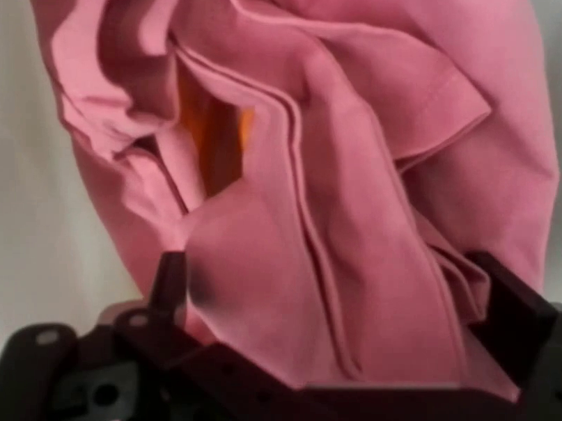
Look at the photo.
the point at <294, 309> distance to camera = 14 centimetres.
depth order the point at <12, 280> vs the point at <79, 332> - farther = The point at <79, 332>.
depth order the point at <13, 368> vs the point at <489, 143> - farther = The point at <489, 143>.
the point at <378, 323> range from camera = 14 centimetres.
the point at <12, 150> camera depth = 15 centimetres.
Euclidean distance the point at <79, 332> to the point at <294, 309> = 11 centimetres.
